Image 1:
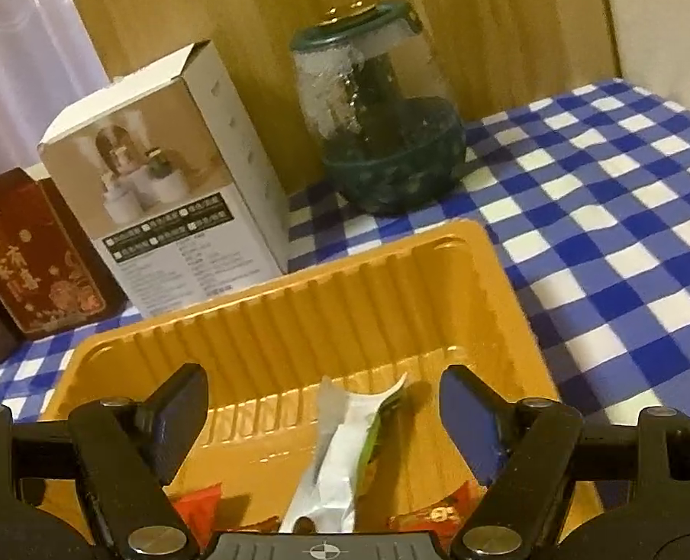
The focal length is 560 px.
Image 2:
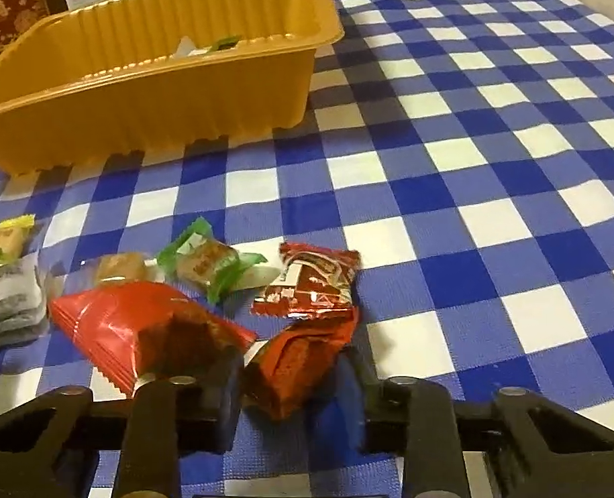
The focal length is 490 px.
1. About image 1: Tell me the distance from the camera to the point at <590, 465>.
roughly 3.3 in
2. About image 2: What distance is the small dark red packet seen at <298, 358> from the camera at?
roughly 5.6 in
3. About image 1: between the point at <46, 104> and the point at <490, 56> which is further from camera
the point at <46, 104>
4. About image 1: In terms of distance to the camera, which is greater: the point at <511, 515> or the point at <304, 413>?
the point at <304, 413>
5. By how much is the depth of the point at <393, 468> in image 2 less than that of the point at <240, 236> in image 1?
11.3 in
